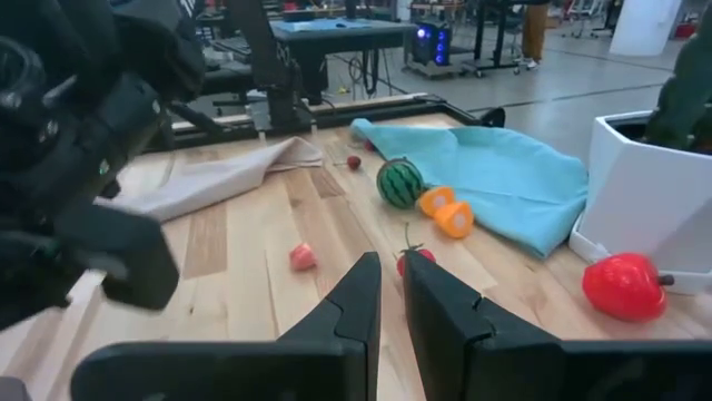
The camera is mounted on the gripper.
Let me know the depth of point (x=354, y=43).
A) 28.1 in
B) 44.4 in
-> B) 44.4 in
Let me know the depth of point (x=45, y=339).
A) 12.3 in
B) 5.7 in
-> A) 12.3 in
Let me know the depth of point (x=634, y=56).
A) 298.5 in
B) 124.1 in
C) 192.5 in
D) 80.0 in
-> C) 192.5 in
